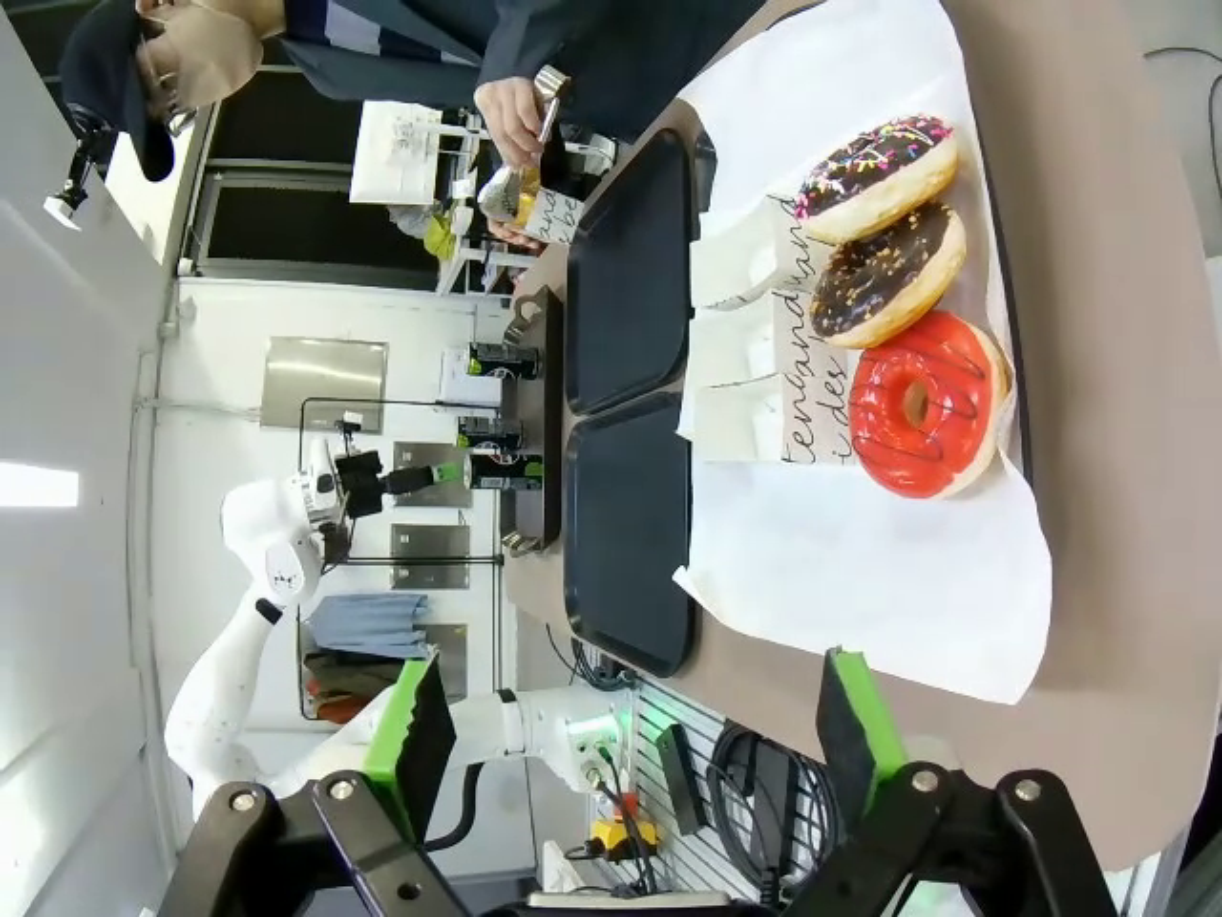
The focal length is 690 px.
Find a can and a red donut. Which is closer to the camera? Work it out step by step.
Can: pixel (503, 362), depth ≈ 102.7 cm
Red donut: pixel (927, 396), depth ≈ 30.6 cm
Depths: 30.6 < 102.7
Answer: red donut
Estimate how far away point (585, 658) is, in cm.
117.5
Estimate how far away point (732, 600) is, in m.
0.48
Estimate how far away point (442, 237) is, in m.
2.46
